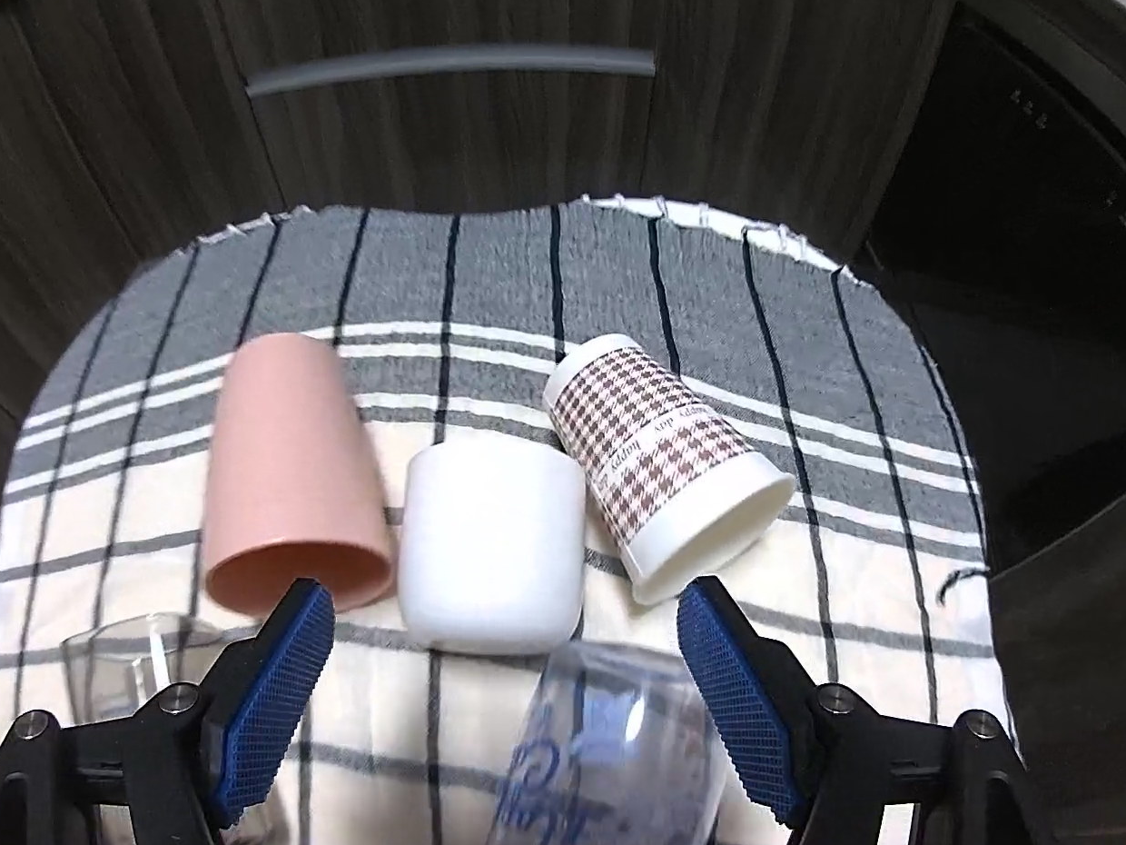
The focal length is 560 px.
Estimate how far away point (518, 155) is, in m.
0.768
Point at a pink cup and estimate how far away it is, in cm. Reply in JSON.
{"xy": [295, 492], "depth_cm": 18.2}
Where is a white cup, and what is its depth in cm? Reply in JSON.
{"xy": [492, 545], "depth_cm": 17.4}
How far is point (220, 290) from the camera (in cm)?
32.5
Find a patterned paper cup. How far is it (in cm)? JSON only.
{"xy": [684, 492], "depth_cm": 17.3}
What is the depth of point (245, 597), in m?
0.204
